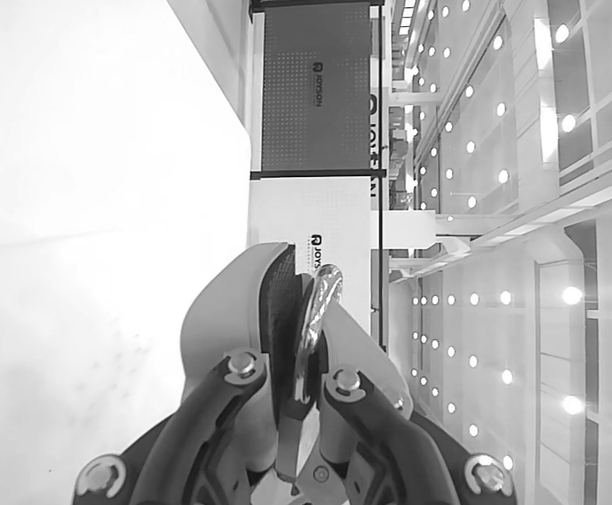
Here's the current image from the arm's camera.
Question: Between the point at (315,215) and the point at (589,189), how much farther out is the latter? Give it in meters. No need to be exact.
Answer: ~3.5 meters.

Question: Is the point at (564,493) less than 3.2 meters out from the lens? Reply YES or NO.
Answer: NO.

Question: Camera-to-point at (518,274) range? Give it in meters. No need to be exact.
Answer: ~8.1 meters.

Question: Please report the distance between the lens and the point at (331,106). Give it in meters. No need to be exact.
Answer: ~3.2 meters.

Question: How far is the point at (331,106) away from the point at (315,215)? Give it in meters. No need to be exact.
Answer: ~0.9 meters.

